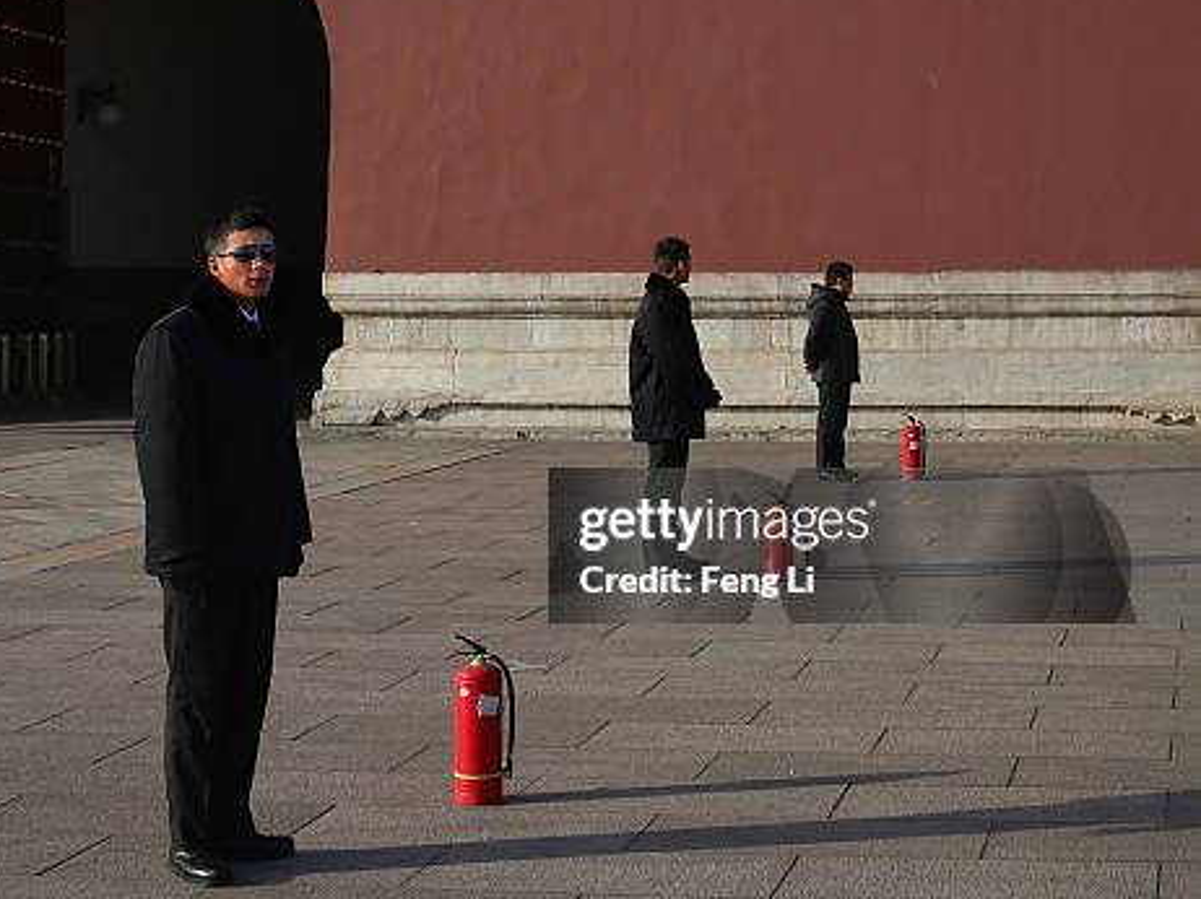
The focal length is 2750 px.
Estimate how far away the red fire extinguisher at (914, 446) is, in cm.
1596.1
